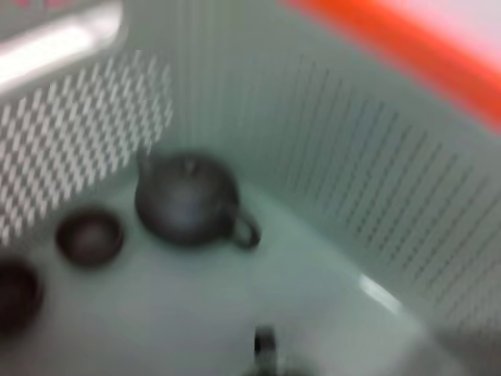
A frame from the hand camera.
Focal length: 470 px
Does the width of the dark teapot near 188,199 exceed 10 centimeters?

nope

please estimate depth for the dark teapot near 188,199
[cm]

35.3

